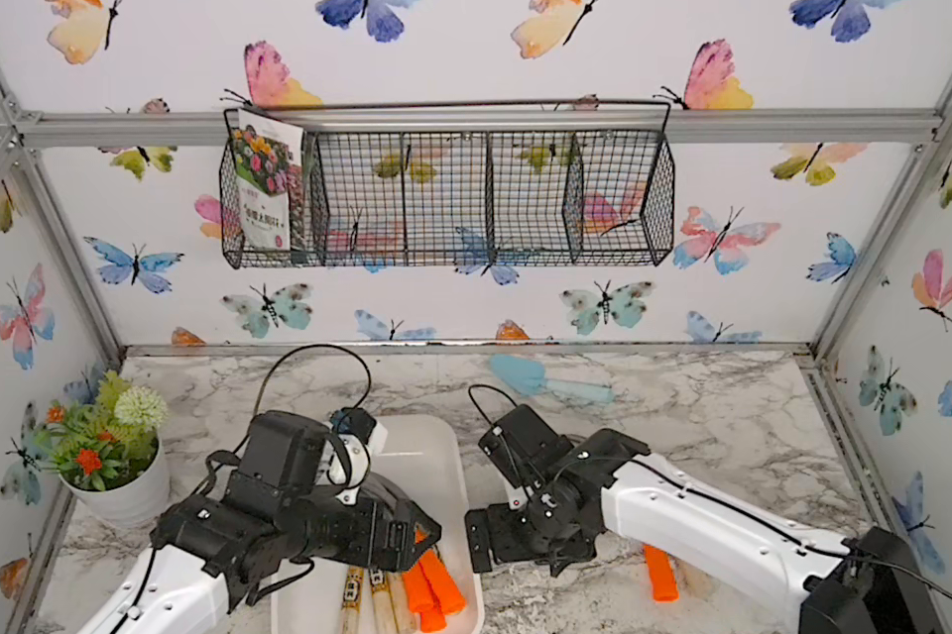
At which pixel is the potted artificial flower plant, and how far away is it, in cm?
(108, 456), 91.6 cm
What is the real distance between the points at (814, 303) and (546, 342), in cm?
42.3
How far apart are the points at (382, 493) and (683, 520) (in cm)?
54.4
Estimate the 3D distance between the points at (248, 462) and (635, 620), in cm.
56.2
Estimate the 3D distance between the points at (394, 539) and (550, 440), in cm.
17.3
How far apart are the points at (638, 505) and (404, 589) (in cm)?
42.3
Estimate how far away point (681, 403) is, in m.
1.162
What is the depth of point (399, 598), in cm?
93.3
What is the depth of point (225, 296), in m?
1.204
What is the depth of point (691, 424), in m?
1.140
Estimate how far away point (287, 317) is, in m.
1.242
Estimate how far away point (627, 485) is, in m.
0.600
